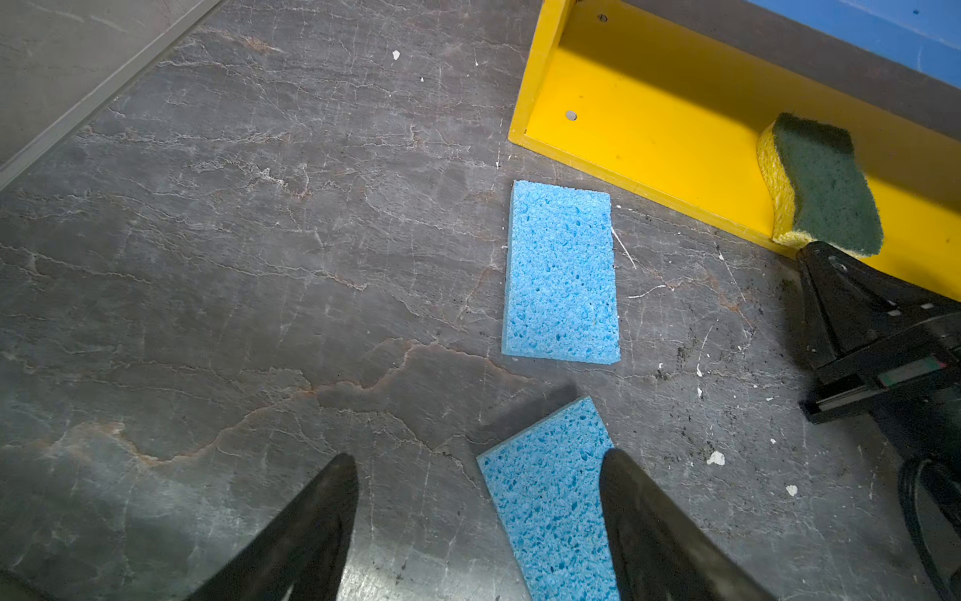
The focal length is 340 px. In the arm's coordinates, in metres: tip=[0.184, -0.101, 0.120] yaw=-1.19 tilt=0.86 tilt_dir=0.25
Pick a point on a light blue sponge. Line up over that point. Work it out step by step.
Light blue sponge: at (558, 295)
Where the gripper would land: (446, 454)
Offset right in the picture ≈ 0.071 m
Offset up in the picture ≈ 0.092 m
Picture right, in the arm's axes = (cos(yaw), sin(yaw)) = (cos(-1.19), sin(-1.19)) = (0.372, -0.928)
Picture up, in the arm's axes = (-sin(yaw), cos(yaw)) = (0.928, 0.372)
Move = offset right × picture right + offset up × picture up = 0.071 × (0.372, -0.928) + 0.092 × (0.928, 0.372) = (0.112, -0.032) m
New position = tip + move = (0.184, -0.101) + (0.112, -0.032) = (0.296, -0.133) m
Distance to move = √(0.112² + (-0.032)²) = 0.116 m
Lined up already (within 0.02 m)? 0.116 ≥ 0.02, so no
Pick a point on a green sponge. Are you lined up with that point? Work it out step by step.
Green sponge: at (816, 182)
Where the gripper would land: (446, 454)
Offset right in the picture ≈ 0.278 m
Offset up in the picture ≈ 0.177 m
Picture right, in the arm's axes = (cos(yaw), sin(yaw)) = (cos(-1.19), sin(-1.19)) = (0.372, -0.928)
Picture up, in the arm's axes = (-sin(yaw), cos(yaw)) = (0.928, 0.372)
Move = offset right × picture right + offset up × picture up = 0.278 × (0.372, -0.928) + 0.177 × (0.928, 0.372) = (0.268, -0.192) m
New position = tip + move = (0.184, -0.101) + (0.268, -0.192) = (0.452, -0.293) m
Distance to move = √(0.268² + (-0.192)²) = 0.330 m
Lined up (within 0.02 m)? 0.330 ≥ 0.02, so no
